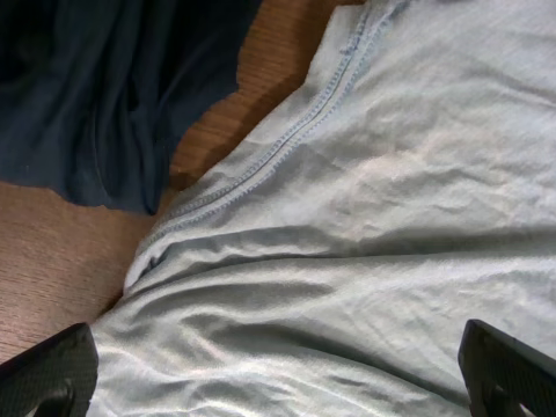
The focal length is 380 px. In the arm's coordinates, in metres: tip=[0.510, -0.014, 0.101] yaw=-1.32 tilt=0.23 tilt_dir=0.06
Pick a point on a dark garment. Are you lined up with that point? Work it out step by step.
Dark garment: at (65, 86)
Where the gripper would land: (270, 228)
Gap right in the image ~ -0.078 m
Gap up in the image ~ 0.065 m
Image right, in the arm's axes = (cos(yaw), sin(yaw)) = (cos(-1.32), sin(-1.32)) = (0.248, -0.969)
Image up, in the arm's axes = (-sin(yaw), cos(yaw)) = (0.969, 0.248)
Move = gap right * image right + gap up * image up = -0.078 * (0.248, -0.969) + 0.065 * (0.969, 0.248) = (0.044, 0.092) m
New position = tip + move = (0.510, -0.014) + (0.044, 0.092) = (0.554, 0.078) m
Length of the move = sqrt(0.044**2 + 0.092**2) = 0.102 m
Lined up (within 0.02 m)? 0.102 >= 0.02, so no
